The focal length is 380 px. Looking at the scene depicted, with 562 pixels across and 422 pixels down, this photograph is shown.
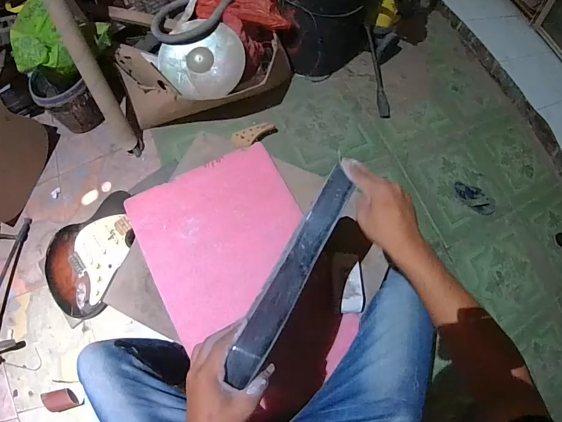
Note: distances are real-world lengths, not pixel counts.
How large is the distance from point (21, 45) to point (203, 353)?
1.085m

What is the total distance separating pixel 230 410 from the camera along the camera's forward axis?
0.371 m

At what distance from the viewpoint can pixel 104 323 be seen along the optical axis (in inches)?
41.22

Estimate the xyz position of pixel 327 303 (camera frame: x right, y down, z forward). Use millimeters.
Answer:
(90, 175, 704)

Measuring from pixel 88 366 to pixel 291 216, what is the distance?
491 millimetres

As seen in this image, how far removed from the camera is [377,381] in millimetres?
541

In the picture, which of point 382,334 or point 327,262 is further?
point 327,262

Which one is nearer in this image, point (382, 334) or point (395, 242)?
point (395, 242)

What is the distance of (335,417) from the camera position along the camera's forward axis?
1.692 ft

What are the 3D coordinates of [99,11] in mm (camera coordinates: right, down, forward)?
(-689, -788, 1191)

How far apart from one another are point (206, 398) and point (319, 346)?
1.146 feet

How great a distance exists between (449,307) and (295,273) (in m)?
0.198

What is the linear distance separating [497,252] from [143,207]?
1.193m

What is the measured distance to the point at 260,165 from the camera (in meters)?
0.817

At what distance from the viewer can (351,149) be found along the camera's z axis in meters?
1.332

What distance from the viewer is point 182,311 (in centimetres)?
69.0

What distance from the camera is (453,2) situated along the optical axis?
1.660 metres

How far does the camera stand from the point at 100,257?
1.066 metres

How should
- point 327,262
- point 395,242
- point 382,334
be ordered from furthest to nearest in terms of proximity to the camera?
point 327,262
point 382,334
point 395,242

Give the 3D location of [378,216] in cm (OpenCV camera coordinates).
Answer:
(12.8, 0.6, 48.1)

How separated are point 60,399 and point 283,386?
0.756 metres

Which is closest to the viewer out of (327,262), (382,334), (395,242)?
(395,242)
